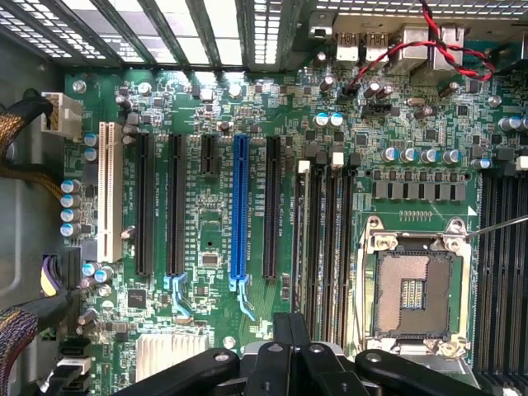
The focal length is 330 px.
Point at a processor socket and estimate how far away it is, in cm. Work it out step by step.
Pixel: (412, 294)
Edges: (409, 353), (412, 231)
Size in pixels = sqrt((412 - 409)**2 + (353 - 231)**2) = 122 px
Actual size ~ 8.2 cm
Depth = focal length * actual size / size in pixels = 330 * 8.2 / 122 = 22.2 cm
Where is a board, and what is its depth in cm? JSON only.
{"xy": [214, 231], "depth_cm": 21.4}
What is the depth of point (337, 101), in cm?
21.2
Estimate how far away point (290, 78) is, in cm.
21.2
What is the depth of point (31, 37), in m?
0.17
